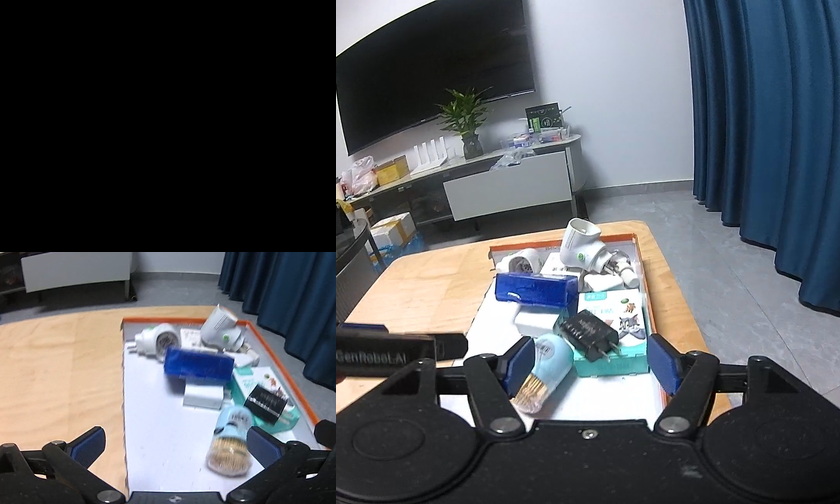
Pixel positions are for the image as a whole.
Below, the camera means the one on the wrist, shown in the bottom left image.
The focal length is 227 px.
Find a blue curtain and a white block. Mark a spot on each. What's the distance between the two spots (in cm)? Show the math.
Blue curtain: pixel (329, 276), depth ~ 77.6 cm
White block: pixel (204, 396), depth ~ 28.0 cm
Offset in the image plane ~ 81.2 cm
Depth offset = 77.6 - 28.0 = 49.6 cm
Distance = sqrt(offset in the image plane**2 + depth offset**2) = sqrt(81.2**2 + 49.6**2) = 95.2 cm
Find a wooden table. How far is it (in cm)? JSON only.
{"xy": [36, 367], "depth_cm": 30.2}
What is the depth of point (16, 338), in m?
0.349
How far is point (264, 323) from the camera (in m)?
1.242
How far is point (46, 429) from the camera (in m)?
0.231
